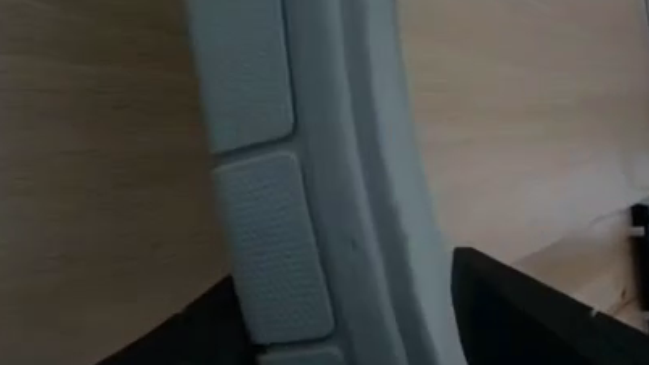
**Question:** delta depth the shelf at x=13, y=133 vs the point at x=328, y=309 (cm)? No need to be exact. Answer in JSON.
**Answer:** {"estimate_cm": 4}

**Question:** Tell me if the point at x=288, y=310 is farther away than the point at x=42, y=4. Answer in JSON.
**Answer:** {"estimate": false}

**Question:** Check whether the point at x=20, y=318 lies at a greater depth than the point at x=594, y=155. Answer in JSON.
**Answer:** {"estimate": false}

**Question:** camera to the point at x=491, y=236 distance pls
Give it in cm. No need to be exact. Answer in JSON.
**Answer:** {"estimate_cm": 21}

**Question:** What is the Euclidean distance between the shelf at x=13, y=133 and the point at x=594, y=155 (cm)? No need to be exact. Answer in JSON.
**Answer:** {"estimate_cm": 27}

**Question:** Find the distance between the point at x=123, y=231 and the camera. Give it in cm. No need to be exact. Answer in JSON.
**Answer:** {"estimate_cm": 12}

